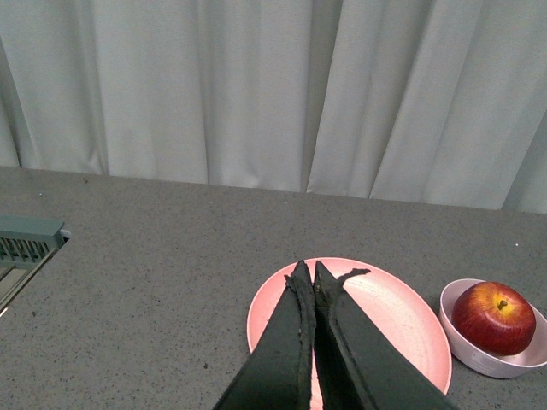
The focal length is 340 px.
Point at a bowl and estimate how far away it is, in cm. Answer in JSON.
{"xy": [497, 366], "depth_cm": 35.8}
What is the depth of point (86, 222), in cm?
58.1
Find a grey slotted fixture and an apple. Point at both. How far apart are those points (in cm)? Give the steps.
Grey slotted fixture: at (29, 239), depth: about 55.7 cm
Apple: at (492, 316), depth: about 37.0 cm
Offset in the image plane: about 64.6 cm
Depth offset = 55.7 - 37.0 = 18.7 cm
Straight-line distance = sqrt(offset in the image plane^2 + depth offset^2) = sqrt(64.6^2 + 18.7^2) = 67.3 cm
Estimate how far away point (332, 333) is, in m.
0.073
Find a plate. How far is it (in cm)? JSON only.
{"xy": [402, 315], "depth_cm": 43.2}
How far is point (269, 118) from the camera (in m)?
0.609
